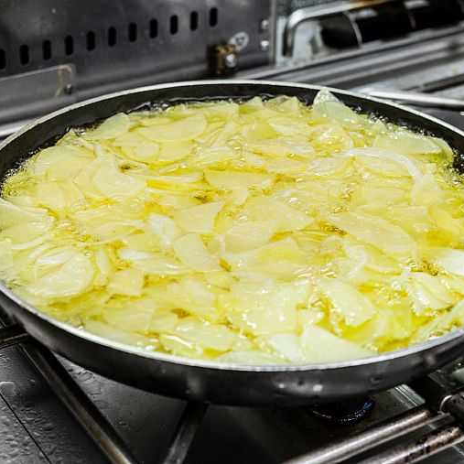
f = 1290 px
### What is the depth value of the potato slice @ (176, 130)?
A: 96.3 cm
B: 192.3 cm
A

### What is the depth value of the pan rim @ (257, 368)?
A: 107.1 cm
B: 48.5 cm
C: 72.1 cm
C

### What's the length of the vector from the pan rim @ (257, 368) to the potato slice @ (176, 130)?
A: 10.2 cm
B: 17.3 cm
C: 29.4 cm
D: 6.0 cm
C

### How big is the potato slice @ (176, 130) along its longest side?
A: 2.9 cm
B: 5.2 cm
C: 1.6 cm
B

